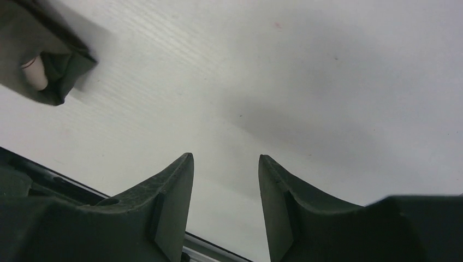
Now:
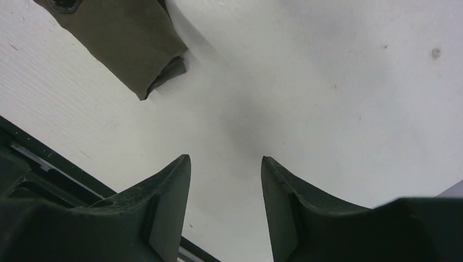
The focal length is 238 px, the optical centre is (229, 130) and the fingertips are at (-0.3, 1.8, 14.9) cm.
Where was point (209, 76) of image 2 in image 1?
[126, 62]
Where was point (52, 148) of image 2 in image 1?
[32, 160]
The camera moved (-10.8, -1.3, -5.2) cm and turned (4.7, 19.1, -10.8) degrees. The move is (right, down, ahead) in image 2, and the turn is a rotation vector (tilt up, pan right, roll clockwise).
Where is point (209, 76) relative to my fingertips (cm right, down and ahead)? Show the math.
In image 1: (126, 62)
Lens distortion: small
Corrected for the turn = (126, 62) rotated by (-4.7, -19.1, 10.8) degrees = (34, 40)
Disparity in x = 34 − 209 = -175 px
Pixels from centre = 34 − 229 = -195 px
Depth = (focal length × move right − pixels from centre × move ahead) ÷ disparity = (238 × (-10.8) − (-195) × (-5.2)) ÷ (-175) = (-2570.4 − 1014) ÷ (-175) = -3584.4 ÷ (-175) = 20.5 cm
Right of the camera = (x − centre x) × depth ÷ focal length = (209 − 229) × 20.5 ÷ 238 = -1.7 cm
Down from the camera = (y − centre y) × depth ÷ focal length = (76 − 130) × 20.5 ÷ 238 = -4.7 cm
From the fingertips = (right, down, depth) − fingertips = (-1.7, -4.7, 20.5) − (-0.3, 1.8, 14.9) = (-1.4, -6.5, 5.6) cm
Between the fingers? no
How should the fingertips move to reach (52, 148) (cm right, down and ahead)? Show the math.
In image 1: (32, 160)
Lens distortion: small
Corrected for the turn = (32, 160) rotated by (-4.7, -19.1, 10.8) degrees = (-172, 133)
Disparity in x = -172 − 52 = -224 px
Pixels from centre = -172 − 229 = -401 px
Depth = (focal length × move right − pixels from centre × move ahead) ÷ disparity = (238 × (-10.8) − (-401) × (-5.2)) ÷ (-224) = (-2570.4 − 2085.2) ÷ (-224) = -4655.6 ÷ (-224) = 20.8 cm
Right of the camera ≈ -15.7 cm
Down from the camera ≈ 1.6 cm
From the fingertips = (right, down, depth) − fingertips = (-15.7, 1.6, 20.8) − (-0.3, 1.8, 14.9) = (-15.4, -0.2, 5.9) cm
Between the fingers? no
